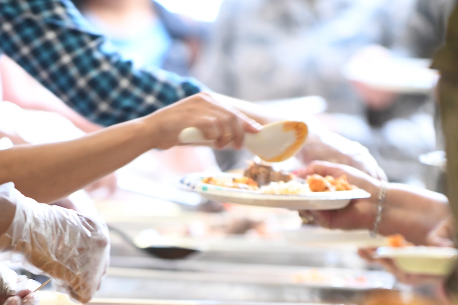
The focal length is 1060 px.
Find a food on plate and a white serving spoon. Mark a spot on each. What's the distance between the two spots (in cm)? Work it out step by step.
Food on plate: at (279, 181), depth ≈ 157.6 cm
White serving spoon: at (263, 140), depth ≈ 154.2 cm
Difference across the image ≈ 6.4 cm
Depth difference = 157.6 − 154.2 = 3.4 cm
Straight-line distance = √(difference across the image² + depth difference²) = √(6.4² + 3.4²) = 7.2 cm
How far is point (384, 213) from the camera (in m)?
1.705
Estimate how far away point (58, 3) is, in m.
1.779
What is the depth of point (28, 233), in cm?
122.4
